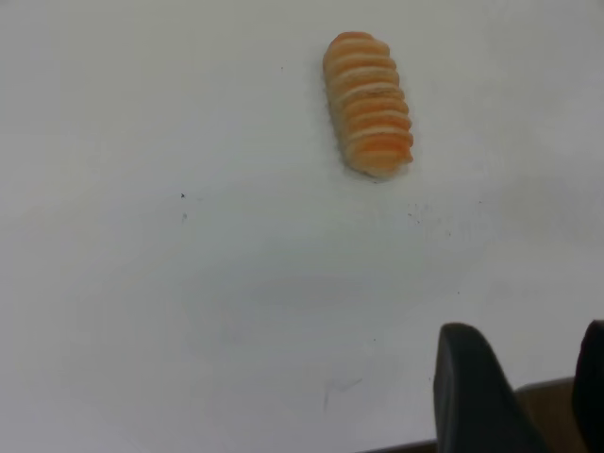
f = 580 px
> Where along the depth axis is the bread at [370, 110], counting from the camera in cm? Leave out the unit.
46.4
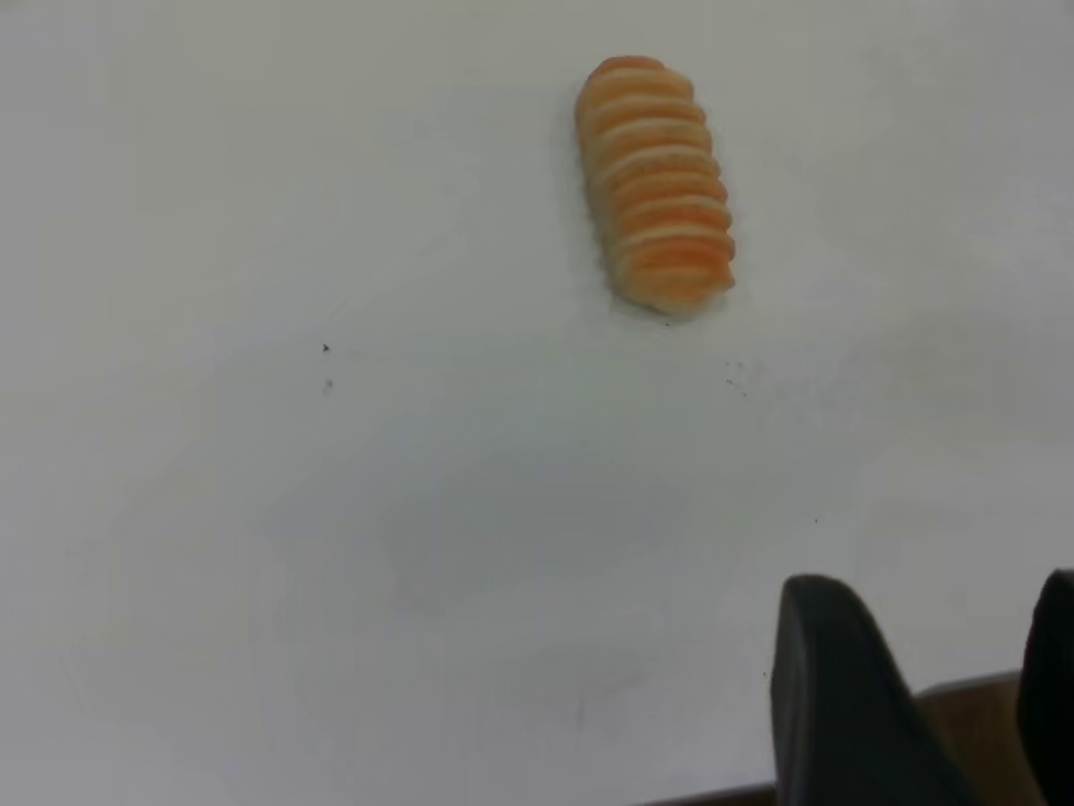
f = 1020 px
> Where along the depth axis is the bread at [658, 193], counting from the camera in cm? Leave out the unit.
46.3
